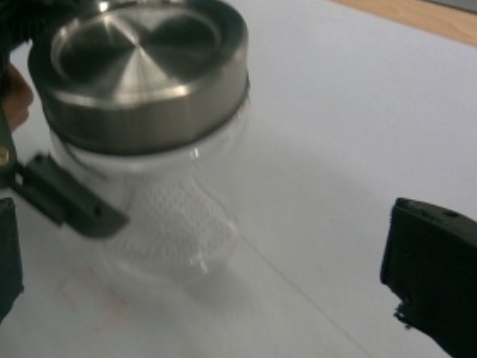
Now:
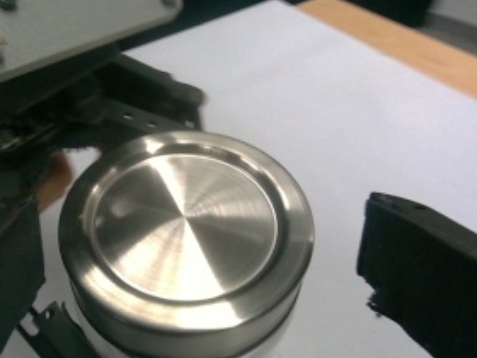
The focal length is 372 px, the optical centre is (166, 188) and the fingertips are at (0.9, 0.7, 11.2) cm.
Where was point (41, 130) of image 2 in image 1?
out of view
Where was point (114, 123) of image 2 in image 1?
[64, 7]
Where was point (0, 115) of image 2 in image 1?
out of view
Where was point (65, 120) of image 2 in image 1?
out of view
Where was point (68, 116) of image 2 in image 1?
out of view
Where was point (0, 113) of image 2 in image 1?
out of view
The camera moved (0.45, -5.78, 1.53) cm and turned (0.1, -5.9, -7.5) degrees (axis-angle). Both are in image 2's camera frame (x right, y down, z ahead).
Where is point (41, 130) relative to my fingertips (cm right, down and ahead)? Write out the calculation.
In image 1: out of view, so can't triangulate
Depth ~ 14.7 cm
Right of the camera = (x - centre x) * depth / focal length = (41 - 166) * 14.7 / 372 = -4.9 cm
Down from the camera = (y - centre y) * depth / focal length = (130 - 188) * 14.7 / 372 = -2.3 cm
Offset = (right, down, depth) - fingertips = (-4.9, -2.3, 14.7) - (0.9, 0.7, 11.2) = (-5.8, -3.0, 3.5) cm
Between the fingers? no
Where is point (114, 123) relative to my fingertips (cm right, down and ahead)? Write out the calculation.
In image 1: (64, 7)
Lens distortion: small
Corrected for the turn = (64, 7) rotated by (-0.1, 5.9, 7.5) degrees = (128, 2)
Shift in y = 2 - 123 = -121 px
Pixels from centre = 2 - 188 = -186 px
Depth = (focal length * move down - pixels from centre * move ahead) / shift = (372 * (-5.78) - (-186) * 1.53) / (-121) = (-2150.16 - (-284.58)) / (-121) = -1865.58 / (-121) = 15.4 cm
Right of the camera = (x - centre x) * depth / focal length = (114 - 166) * 15.4 / 372 = -2.2 cm
Down from the camera = (y - centre y) * depth / focal length = (123 - 188) * 15.4 / 372 = -2.7 cm
Offset = (right, down, depth) - fingertips = (-2.2, -2.7, 15.4) - (0.9, 0.7, 11.2) = (-3.1, -3.4, 4.2) cm
Between the fingers? no
